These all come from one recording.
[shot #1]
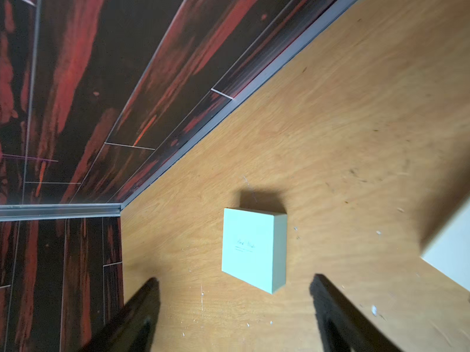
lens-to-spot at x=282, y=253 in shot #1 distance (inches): 11
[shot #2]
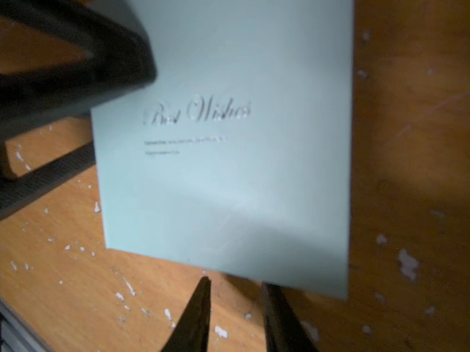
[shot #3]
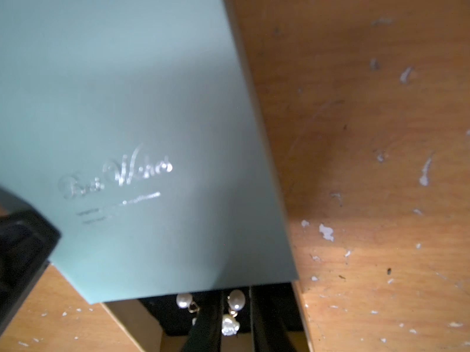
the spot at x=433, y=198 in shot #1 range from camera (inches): 7
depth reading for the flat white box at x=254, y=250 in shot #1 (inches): 11
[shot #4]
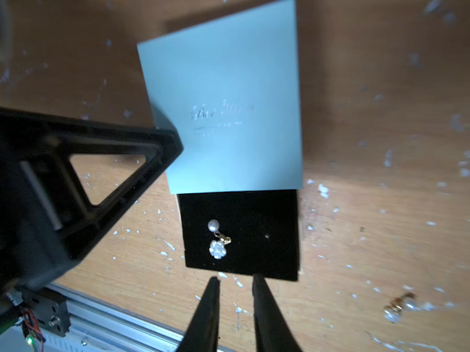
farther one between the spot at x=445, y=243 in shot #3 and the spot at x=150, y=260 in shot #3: spot at x=445, y=243 in shot #3
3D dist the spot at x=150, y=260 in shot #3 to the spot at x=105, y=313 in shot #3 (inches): 5
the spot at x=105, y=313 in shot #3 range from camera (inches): 6
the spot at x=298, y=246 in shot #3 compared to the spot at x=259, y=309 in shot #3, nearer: spot at x=259, y=309 in shot #3
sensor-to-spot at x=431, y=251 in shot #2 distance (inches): 3
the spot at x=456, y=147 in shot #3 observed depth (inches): 3
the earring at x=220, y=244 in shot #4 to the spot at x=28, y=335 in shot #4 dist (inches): 15
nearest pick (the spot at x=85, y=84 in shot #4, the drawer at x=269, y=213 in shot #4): drawer at x=269, y=213 in shot #4
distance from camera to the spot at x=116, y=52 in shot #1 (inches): 10
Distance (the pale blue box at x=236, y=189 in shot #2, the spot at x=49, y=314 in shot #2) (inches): 9
